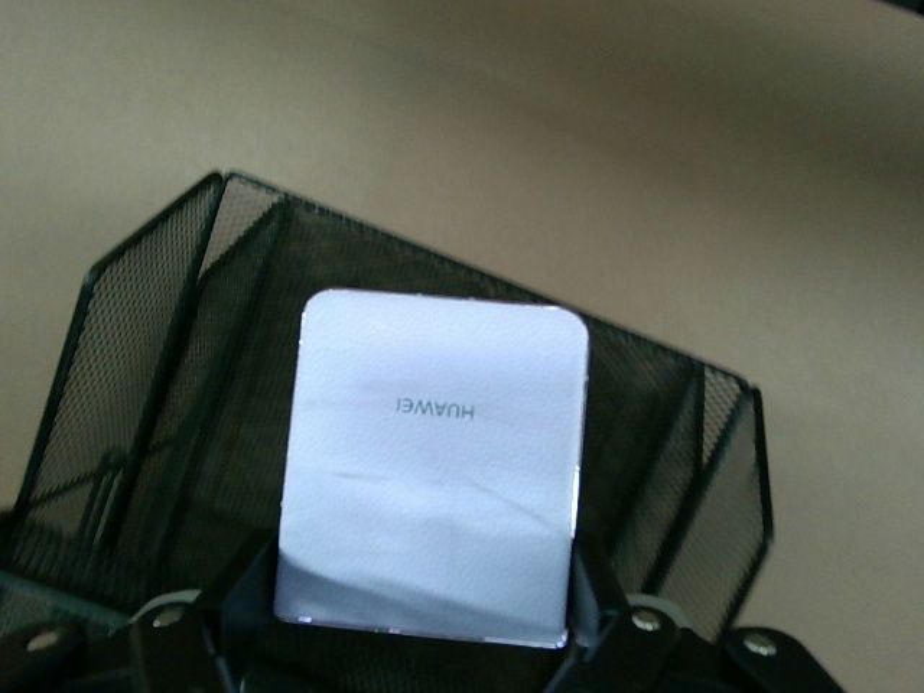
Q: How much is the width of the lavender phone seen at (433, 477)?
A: I'd estimate 7.5 cm.
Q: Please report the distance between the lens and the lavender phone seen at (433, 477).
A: I'd estimate 14.1 cm.
